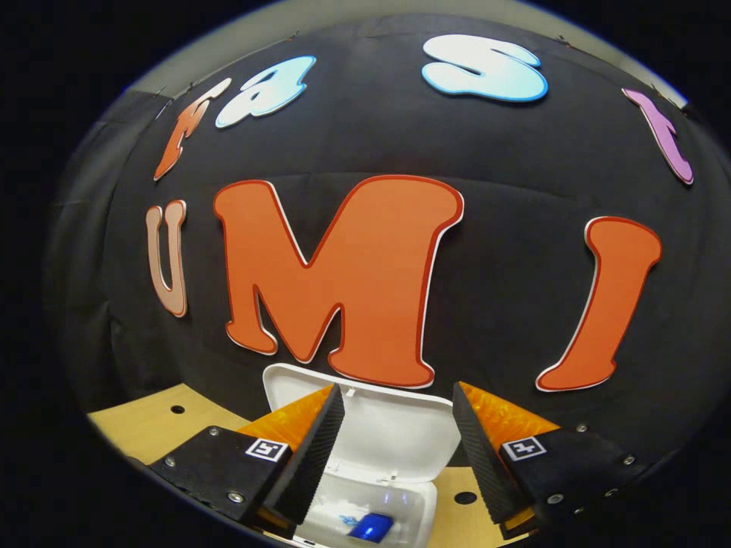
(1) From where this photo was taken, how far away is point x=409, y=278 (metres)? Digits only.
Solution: 0.258
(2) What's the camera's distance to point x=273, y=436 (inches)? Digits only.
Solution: 3.1
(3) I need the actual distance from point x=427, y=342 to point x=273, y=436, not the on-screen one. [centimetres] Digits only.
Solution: 23.1
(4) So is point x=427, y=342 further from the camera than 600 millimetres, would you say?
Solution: No
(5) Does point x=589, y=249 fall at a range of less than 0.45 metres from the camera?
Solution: Yes
